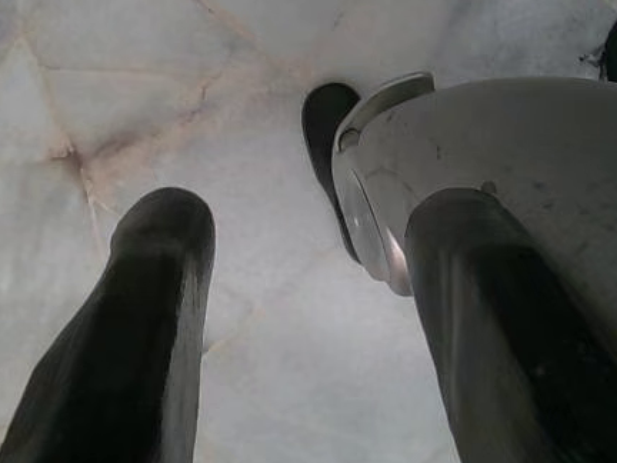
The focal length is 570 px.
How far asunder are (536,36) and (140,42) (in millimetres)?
386

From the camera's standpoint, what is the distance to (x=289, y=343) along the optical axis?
0.636 metres

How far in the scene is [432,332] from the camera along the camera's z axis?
9.3 cm

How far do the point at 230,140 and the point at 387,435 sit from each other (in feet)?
1.222

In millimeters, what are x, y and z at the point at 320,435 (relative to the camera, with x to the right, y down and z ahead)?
(12, 230, 667)

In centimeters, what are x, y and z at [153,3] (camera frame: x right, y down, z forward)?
(-15.0, -22.0, 53.3)

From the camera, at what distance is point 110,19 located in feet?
1.760

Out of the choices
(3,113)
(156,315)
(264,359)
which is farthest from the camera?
(264,359)

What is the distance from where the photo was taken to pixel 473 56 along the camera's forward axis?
56.4cm

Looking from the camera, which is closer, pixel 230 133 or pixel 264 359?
pixel 230 133

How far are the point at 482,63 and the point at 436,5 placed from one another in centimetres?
7.3

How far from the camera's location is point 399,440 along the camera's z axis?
0.670 meters

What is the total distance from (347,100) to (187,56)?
0.535 feet

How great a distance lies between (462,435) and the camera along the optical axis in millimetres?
85

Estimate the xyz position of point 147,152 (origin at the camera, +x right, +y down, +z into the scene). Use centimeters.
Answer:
(-16.5, -8.1, 57.7)

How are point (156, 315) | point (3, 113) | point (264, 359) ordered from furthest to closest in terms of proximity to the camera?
point (264, 359), point (3, 113), point (156, 315)

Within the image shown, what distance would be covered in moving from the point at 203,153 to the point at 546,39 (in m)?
0.355

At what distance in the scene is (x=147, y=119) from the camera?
0.567 meters

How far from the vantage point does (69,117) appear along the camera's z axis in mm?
564

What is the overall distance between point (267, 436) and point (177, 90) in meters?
0.398

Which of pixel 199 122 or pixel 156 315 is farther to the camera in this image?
pixel 199 122

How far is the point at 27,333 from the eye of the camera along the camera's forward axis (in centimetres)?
63.2
